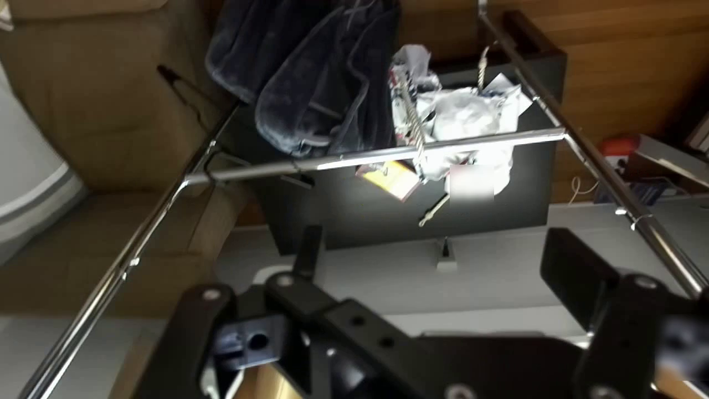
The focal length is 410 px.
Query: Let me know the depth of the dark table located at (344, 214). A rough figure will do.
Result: Estimated at 146 cm.
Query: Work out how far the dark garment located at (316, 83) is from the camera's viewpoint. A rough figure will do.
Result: Maybe 94 cm.
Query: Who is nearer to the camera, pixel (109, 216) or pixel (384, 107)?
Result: Should be pixel (384, 107).
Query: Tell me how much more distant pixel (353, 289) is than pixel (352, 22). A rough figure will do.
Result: Approximately 31 cm.
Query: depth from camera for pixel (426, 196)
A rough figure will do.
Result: I'd estimate 139 cm.
